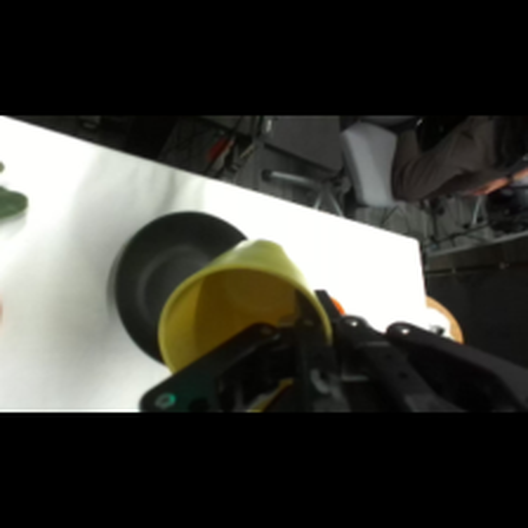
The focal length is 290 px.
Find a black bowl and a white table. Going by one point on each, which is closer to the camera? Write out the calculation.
Black bowl: pixel (154, 265), depth ≈ 33.9 cm
White table: pixel (71, 236), depth ≈ 30.8 cm
Comparison: 30.8 < 33.9
Answer: white table
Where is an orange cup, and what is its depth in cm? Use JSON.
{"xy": [444, 319], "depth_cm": 88.4}
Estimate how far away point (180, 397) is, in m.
0.08
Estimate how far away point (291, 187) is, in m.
1.49
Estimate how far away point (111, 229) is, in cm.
33.0
